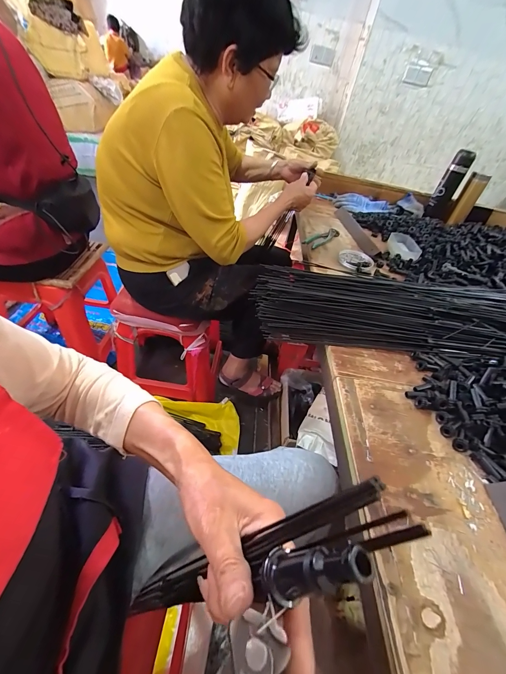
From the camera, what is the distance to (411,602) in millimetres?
272

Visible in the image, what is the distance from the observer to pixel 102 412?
32.4cm

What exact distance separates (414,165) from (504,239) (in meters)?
1.660

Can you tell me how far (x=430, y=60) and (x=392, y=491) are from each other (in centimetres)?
280.9

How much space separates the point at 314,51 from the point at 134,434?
8.852ft

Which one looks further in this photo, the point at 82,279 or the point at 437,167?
the point at 437,167

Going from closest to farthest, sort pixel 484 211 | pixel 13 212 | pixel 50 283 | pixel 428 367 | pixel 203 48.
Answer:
1. pixel 428 367
2. pixel 203 48
3. pixel 13 212
4. pixel 50 283
5. pixel 484 211

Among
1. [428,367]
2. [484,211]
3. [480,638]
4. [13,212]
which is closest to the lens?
[480,638]

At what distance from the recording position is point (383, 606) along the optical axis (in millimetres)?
271

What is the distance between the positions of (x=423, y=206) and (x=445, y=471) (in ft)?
3.335

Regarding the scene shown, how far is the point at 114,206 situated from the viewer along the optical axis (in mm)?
700

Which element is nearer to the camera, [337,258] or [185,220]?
[185,220]

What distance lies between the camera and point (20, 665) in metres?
0.301

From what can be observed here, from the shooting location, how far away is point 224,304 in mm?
834

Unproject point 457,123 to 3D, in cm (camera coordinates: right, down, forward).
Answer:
(142.5, -148.8, 202.2)

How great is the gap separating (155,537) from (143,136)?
696mm

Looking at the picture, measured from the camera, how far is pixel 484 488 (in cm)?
36.5

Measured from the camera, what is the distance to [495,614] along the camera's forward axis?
0.905 feet

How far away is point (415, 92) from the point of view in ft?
6.863

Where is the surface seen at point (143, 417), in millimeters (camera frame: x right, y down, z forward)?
(-113, 83, 301)

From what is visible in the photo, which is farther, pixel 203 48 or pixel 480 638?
pixel 203 48

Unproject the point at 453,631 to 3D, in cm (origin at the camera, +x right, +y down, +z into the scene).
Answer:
(18.1, 26.6, 26.2)

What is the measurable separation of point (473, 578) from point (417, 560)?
5.7 centimetres
